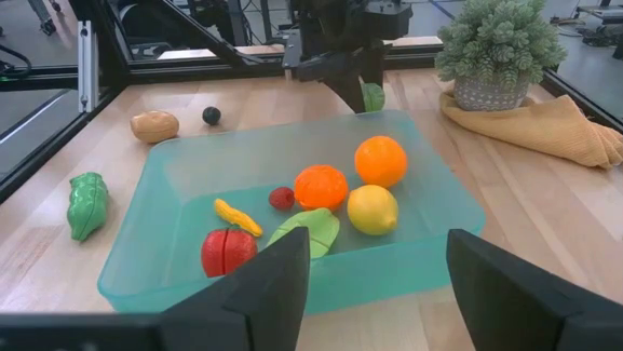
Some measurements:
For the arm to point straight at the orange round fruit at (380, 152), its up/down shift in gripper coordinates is 2.9cm down.
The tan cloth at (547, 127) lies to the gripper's right.
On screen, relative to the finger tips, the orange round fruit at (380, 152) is higher.
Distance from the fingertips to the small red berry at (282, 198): 24.6cm.
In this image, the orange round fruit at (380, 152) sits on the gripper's right.
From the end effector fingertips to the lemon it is 19.0cm.
